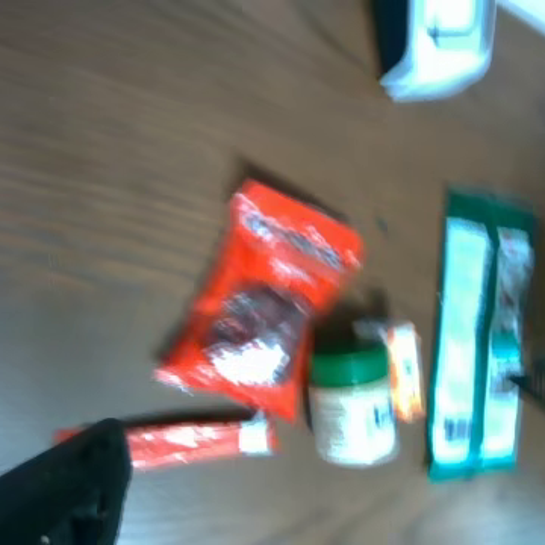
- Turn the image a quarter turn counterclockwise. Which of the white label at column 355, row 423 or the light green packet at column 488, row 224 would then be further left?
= the light green packet
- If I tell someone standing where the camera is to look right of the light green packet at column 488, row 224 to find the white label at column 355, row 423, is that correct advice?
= no
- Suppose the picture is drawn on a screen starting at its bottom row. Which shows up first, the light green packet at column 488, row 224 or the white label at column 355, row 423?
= the white label
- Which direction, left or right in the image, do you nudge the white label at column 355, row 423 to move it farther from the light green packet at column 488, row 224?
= left
